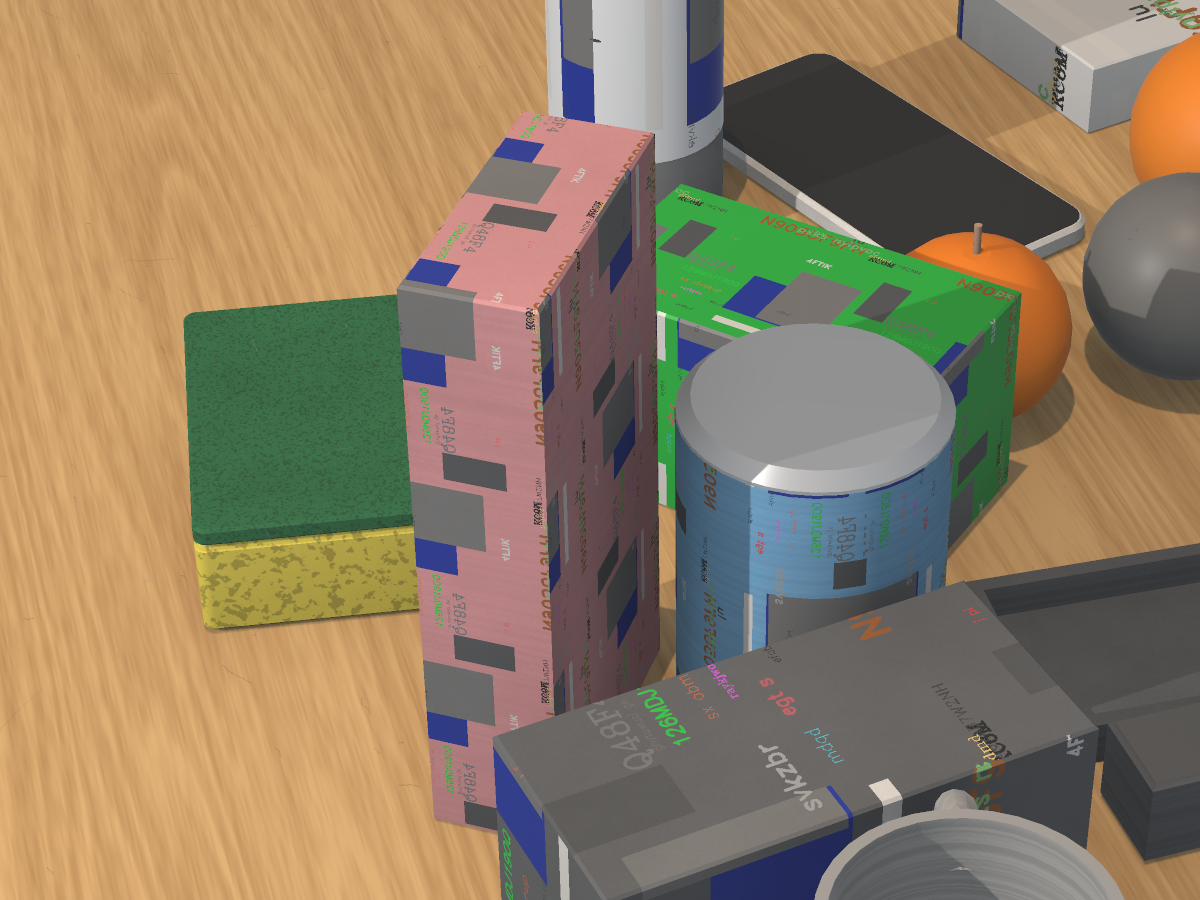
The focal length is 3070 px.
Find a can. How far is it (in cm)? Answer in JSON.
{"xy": [806, 486], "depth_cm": 78.1}
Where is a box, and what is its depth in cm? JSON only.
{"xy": [533, 444], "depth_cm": 74.9}
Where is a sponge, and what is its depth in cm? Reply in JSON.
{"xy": [299, 462], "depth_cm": 90.7}
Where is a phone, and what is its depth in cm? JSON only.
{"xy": [879, 162], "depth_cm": 109.2}
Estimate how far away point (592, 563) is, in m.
0.808
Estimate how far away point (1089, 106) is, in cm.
111.4
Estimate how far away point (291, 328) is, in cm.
96.3
